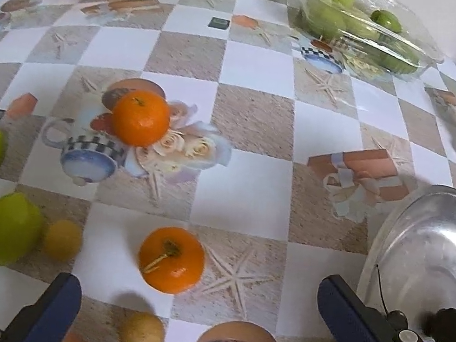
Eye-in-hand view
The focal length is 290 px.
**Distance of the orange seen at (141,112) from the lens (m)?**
approximately 0.174 m

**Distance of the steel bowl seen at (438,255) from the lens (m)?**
approximately 0.177 m

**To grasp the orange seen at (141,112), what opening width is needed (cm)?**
approximately 3.7 cm

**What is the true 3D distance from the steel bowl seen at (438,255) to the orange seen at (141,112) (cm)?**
approximately 26.5 cm

